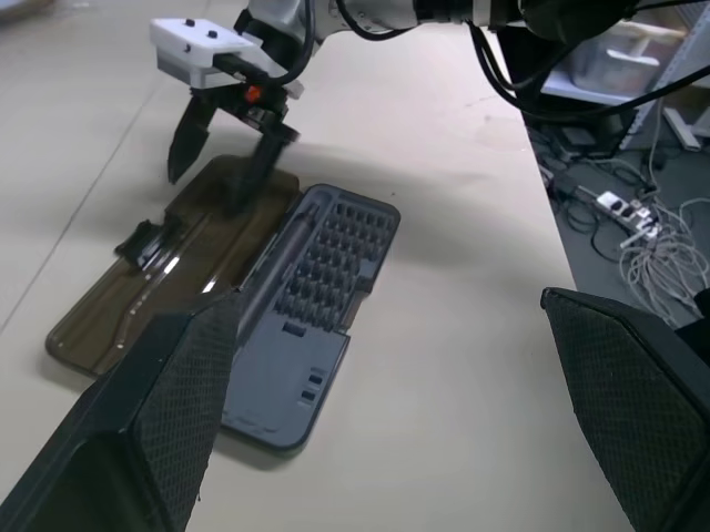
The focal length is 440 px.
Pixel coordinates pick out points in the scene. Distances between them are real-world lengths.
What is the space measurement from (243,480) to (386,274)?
164 mm

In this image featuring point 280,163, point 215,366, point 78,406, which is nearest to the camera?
point 78,406

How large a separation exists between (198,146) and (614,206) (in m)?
1.38

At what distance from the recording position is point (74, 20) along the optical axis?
51.2 cm

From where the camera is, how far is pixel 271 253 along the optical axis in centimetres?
30.7

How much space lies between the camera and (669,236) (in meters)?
1.31

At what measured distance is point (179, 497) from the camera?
0.220 feet

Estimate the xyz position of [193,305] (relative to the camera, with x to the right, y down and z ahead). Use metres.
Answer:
(-0.031, 0.007, 0.082)

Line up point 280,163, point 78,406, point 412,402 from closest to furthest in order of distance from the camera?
1. point 78,406
2. point 412,402
3. point 280,163

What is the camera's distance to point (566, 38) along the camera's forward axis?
0.28m

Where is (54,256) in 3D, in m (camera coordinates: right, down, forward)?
(-0.212, -0.008, 0.304)

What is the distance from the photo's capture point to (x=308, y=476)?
0.23 meters

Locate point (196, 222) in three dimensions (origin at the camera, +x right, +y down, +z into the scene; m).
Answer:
(-0.119, -0.035, 0.327)

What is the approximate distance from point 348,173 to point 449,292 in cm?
14.4

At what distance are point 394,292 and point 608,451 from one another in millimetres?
236

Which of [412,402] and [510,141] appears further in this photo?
[510,141]

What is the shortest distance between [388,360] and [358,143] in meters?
0.23

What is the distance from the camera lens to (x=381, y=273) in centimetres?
32.3

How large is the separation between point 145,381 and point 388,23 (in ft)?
1.07

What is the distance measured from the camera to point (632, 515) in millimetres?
71

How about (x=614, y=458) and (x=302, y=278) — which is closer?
(x=614, y=458)

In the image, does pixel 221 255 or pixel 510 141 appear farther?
pixel 510 141

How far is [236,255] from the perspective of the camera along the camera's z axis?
0.31 meters
